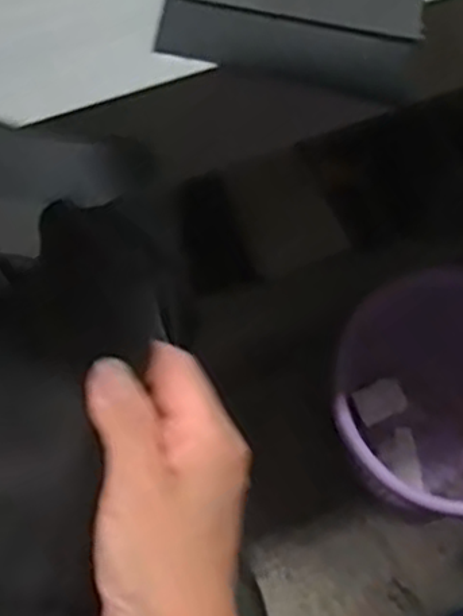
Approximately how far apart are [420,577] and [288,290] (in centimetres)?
41.4

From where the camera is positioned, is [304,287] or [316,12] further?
[304,287]

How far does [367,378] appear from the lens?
44.57 inches

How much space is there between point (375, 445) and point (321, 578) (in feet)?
0.616

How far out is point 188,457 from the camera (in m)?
0.338

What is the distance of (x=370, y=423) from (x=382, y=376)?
6.7cm

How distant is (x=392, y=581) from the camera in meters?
1.075

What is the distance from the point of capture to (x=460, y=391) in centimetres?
112.4

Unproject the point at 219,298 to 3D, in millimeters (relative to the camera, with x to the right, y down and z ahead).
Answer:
(-14, -12, 1006)

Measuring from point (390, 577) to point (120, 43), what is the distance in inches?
32.79

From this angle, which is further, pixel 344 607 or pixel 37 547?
pixel 344 607

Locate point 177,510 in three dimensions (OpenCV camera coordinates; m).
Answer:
(-0.020, 0.077, 0.323)

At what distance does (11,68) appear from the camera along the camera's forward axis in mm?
480

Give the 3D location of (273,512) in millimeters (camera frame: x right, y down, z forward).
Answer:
(56, 270, 1109)

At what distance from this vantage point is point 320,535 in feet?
3.688

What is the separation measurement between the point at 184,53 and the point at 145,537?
0.296m

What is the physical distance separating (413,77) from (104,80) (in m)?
0.221

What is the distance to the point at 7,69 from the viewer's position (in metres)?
0.480

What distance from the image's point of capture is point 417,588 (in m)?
1.077

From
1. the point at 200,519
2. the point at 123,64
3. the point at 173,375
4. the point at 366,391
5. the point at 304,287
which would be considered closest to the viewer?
the point at 200,519

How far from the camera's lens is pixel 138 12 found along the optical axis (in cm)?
50.0

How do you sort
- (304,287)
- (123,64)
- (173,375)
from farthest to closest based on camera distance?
(304,287) > (123,64) > (173,375)
